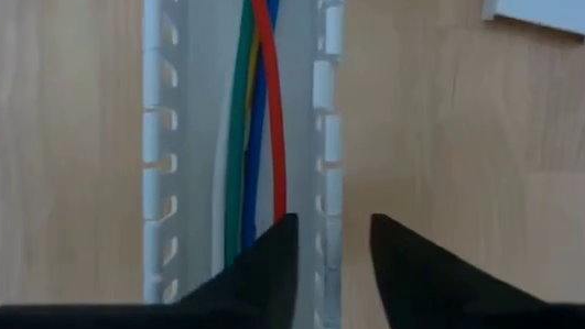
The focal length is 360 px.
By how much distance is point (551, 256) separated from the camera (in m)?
0.149

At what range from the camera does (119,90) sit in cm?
13.3

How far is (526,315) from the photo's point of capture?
0.042 meters

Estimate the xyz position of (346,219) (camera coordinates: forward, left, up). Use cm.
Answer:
(14.1, -2.2, -2.2)

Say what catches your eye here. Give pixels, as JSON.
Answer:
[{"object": "cables", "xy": [255, 108]}]

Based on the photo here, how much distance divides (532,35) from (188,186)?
0.500 ft

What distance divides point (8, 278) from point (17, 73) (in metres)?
0.074

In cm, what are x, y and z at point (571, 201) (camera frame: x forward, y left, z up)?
(14.9, -12.1, -1.6)

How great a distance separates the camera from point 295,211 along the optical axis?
132mm

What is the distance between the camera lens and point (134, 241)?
0.134m

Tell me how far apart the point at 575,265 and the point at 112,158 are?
196 mm

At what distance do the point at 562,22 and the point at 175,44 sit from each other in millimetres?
156

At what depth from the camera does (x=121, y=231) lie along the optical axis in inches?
5.28

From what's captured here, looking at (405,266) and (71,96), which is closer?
(405,266)

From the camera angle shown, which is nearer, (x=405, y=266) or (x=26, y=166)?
(x=405, y=266)

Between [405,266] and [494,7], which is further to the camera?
[494,7]

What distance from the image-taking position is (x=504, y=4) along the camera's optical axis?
142mm

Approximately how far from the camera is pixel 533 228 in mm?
148
